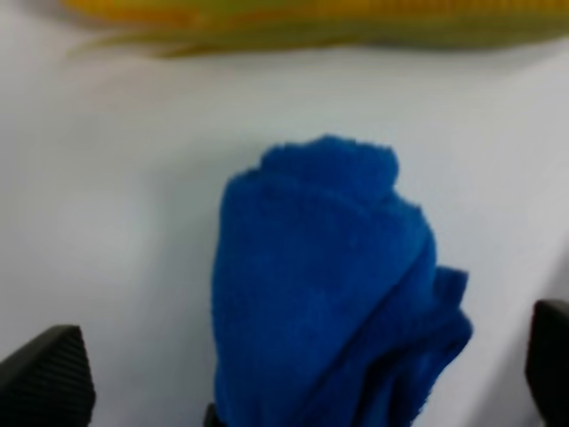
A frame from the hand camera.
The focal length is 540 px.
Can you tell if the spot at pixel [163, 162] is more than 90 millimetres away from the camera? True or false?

True

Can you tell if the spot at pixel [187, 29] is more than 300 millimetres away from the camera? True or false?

False

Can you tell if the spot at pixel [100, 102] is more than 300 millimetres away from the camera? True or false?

False

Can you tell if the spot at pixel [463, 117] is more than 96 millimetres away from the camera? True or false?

True

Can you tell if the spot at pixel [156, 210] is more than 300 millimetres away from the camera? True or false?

False

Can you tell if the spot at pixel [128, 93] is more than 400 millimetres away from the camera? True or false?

False

